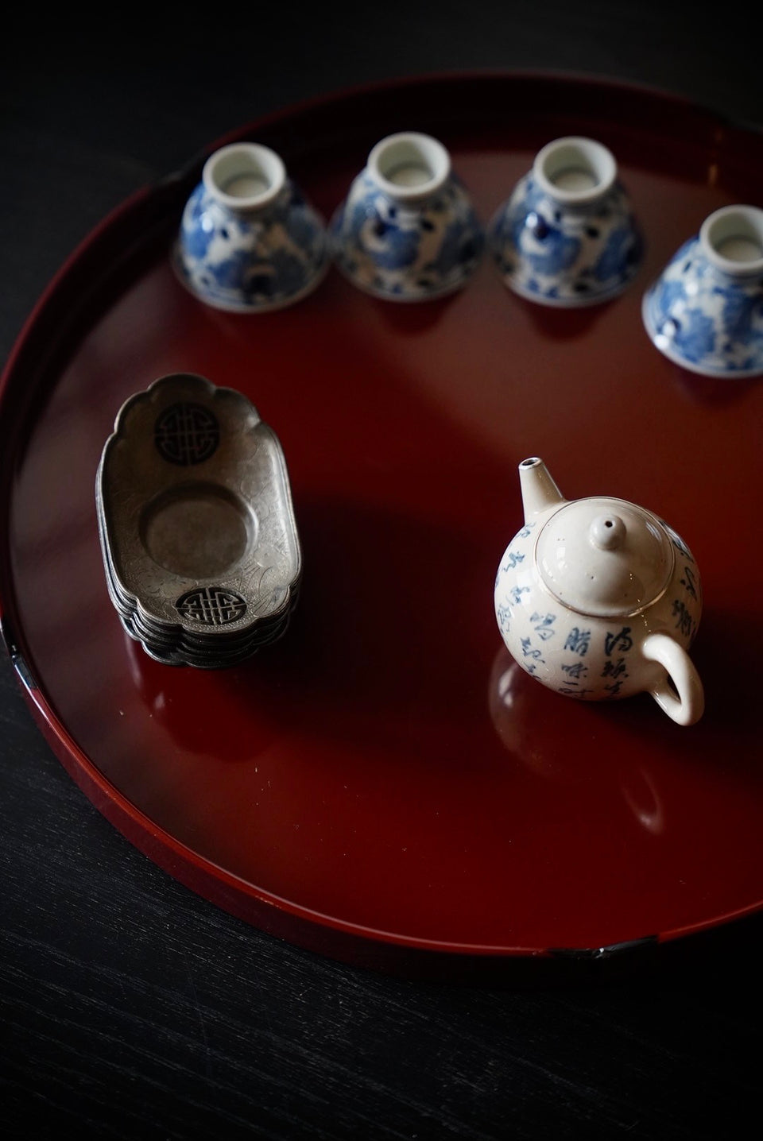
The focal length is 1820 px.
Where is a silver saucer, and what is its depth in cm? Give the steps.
Location: (196, 524)
Edges: (176, 373), (217, 667)
Span in pixels = √((217 − 176)² + (667 − 373)²) = 297 px
True span ≈ 11.6 cm
Depth = focal length × true span ÷ span in pixels = 1820 × 11.6 ÷ 297 = 71.1 cm
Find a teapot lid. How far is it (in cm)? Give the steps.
Location: (605, 557)
Edges: (536, 546), (671, 567)
Span in pixels = √((671 − 536)² + (567 − 546)²) = 137 px
True span ≈ 4.8 cm
Depth = focal length × true span ÷ span in pixels = 1820 × 4.8 ÷ 137 = 63.8 cm
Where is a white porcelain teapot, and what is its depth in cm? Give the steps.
Location: (600, 598)
Edges: (520, 463), (694, 721)
Span in pixels = √((694 − 520)² + (721 − 463)²) = 311 px
True span ≈ 11.0 cm
Depth = focal length × true span ÷ span in pixels = 1820 × 11.0 ÷ 311 = 64.4 cm
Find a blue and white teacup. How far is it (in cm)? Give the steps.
Location: (568, 227)
Edges: (556, 305), (582, 138)
Span in pixels = √((582 − 556)² + (305 − 138)²) = 169 px
True span ≈ 7.3 cm
Depth = focal length × true span ÷ span in pixels = 1820 × 7.3 ÷ 169 = 78.6 cm
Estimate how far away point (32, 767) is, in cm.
70.8
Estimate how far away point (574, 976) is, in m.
0.649
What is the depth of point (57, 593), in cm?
72.6
